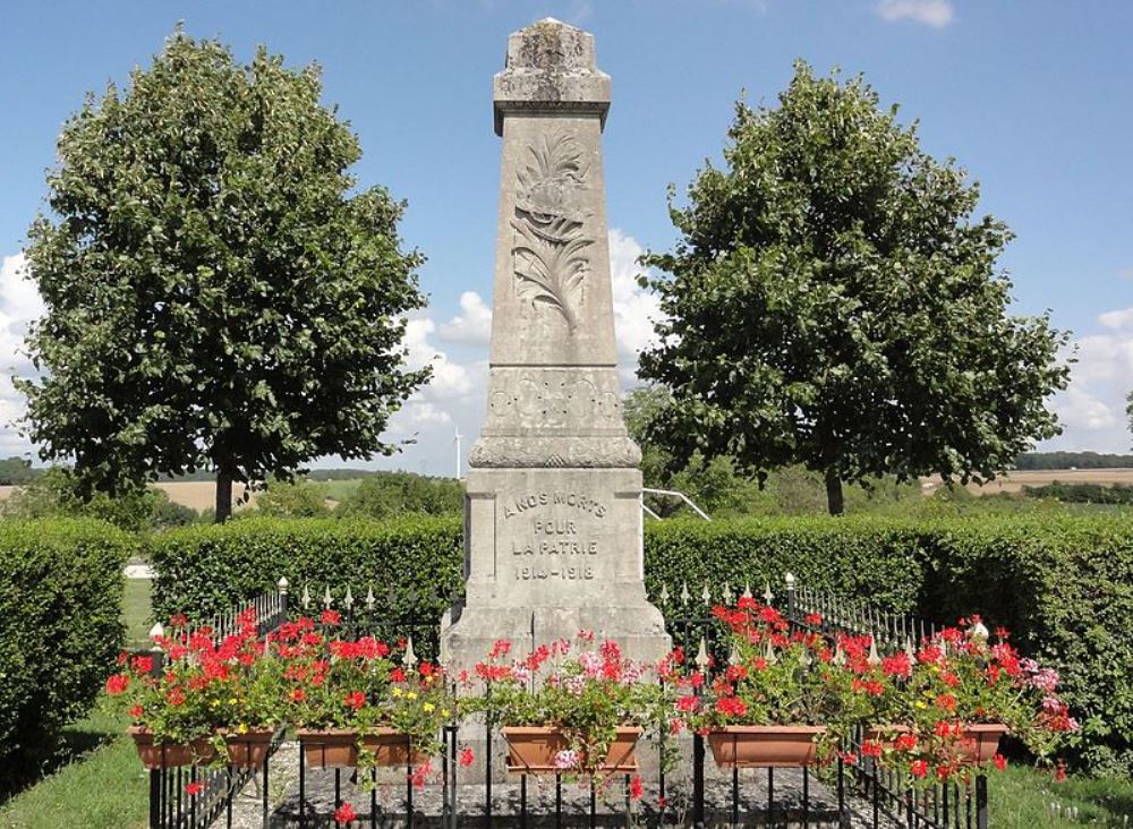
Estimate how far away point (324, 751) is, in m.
4.69
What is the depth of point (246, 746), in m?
4.66
